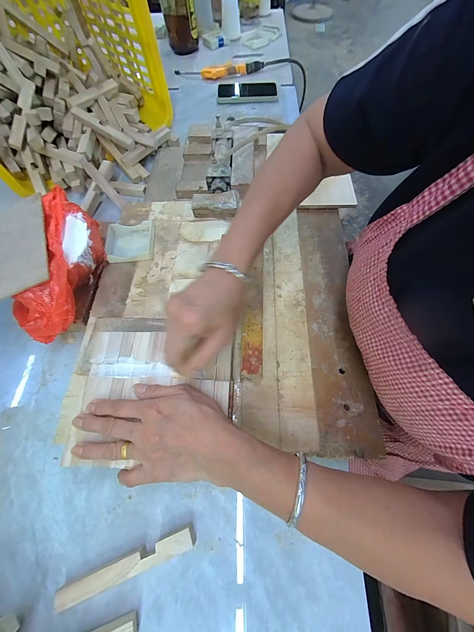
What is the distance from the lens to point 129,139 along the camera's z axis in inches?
20.37

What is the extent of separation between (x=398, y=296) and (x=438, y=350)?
0.048 metres

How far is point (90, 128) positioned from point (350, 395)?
2.385 ft

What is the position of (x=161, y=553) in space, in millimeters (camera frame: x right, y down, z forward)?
(-83, 263, 268)

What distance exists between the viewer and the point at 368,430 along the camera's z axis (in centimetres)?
31.0

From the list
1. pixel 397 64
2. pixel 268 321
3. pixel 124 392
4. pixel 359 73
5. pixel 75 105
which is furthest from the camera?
pixel 75 105

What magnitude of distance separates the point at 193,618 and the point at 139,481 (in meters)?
0.167

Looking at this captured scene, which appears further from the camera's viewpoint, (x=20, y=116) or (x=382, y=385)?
(x=20, y=116)

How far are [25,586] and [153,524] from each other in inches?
5.85

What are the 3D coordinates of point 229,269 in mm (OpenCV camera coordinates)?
(-6, -44, 231)

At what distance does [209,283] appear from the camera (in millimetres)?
231

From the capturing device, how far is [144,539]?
0.285 metres

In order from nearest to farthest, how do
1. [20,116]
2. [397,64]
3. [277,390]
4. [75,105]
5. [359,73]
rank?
[397,64] < [359,73] < [277,390] < [20,116] < [75,105]

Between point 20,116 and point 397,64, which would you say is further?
point 20,116

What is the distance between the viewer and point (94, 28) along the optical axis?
0.591m

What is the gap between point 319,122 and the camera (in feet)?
0.828

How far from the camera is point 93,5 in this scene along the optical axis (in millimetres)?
541

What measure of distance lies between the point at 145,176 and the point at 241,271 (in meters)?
0.463

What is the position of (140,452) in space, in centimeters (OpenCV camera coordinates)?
(-9.4, 13.4, 23.8)

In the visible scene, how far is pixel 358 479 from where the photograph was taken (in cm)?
20.5

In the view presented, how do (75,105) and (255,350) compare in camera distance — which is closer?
(255,350)

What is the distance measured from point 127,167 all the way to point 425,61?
0.550m

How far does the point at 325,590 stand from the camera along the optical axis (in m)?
0.259
